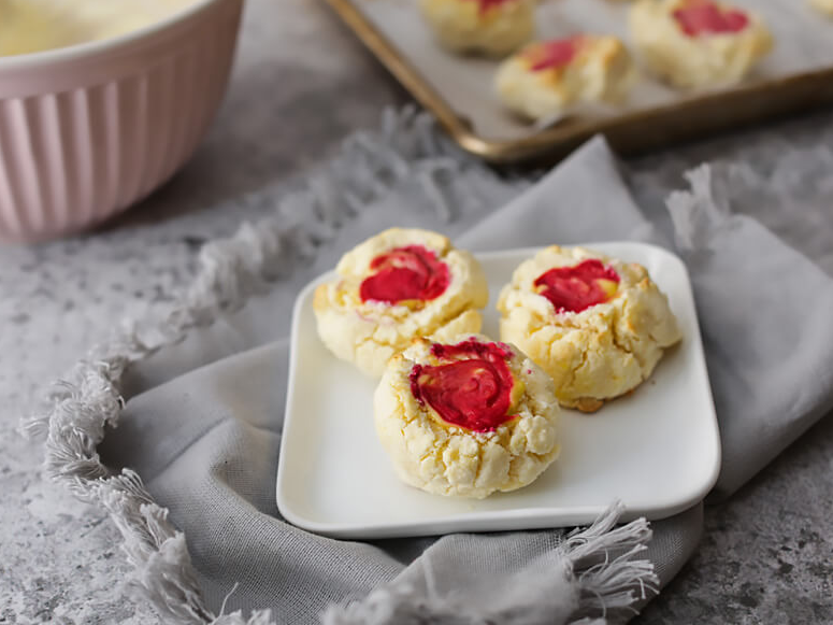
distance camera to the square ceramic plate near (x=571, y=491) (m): 0.50
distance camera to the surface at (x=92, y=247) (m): 0.63
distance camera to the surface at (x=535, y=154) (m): 0.65
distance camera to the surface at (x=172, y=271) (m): 0.63
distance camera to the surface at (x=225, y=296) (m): 0.59
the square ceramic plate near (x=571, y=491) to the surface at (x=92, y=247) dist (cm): 24
